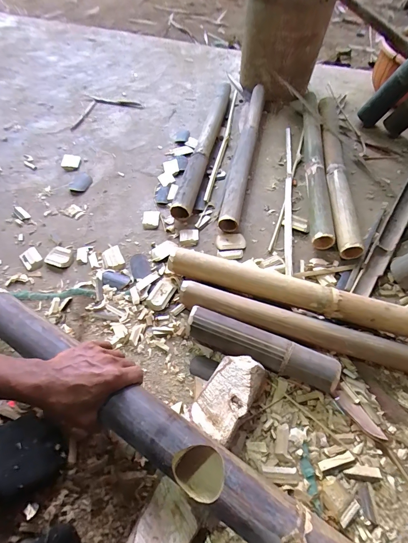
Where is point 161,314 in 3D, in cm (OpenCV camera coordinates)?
(-8.4, 8.6, 58.7)

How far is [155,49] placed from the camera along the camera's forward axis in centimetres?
123.4

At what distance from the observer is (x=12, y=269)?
64.0cm

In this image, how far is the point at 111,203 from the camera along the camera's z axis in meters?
0.763

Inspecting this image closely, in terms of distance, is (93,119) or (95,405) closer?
(95,405)

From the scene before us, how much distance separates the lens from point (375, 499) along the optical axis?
437 mm

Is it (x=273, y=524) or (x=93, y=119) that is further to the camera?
(x=93, y=119)

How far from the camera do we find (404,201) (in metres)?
0.741

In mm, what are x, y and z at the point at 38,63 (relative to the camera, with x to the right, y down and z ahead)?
(-628, -787, 1122)

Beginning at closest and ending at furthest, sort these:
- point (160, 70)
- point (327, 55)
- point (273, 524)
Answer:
1. point (273, 524)
2. point (160, 70)
3. point (327, 55)

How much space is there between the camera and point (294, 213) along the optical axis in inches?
29.16

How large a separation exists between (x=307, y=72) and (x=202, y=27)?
3.723 feet

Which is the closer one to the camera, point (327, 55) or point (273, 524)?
point (273, 524)

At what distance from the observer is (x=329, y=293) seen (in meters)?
0.540

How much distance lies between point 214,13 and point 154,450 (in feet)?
7.459

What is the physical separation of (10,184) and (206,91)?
729 mm

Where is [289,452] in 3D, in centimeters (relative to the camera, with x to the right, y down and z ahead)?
(13.4, 28.4, 46.3)

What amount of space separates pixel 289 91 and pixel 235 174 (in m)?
0.454

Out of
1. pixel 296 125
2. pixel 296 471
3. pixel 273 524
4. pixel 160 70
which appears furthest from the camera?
pixel 160 70

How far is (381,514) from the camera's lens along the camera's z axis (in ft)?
1.402

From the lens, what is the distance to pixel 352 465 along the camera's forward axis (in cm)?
45.5

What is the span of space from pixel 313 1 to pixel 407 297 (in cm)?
80.3

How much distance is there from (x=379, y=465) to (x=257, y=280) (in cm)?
34.6
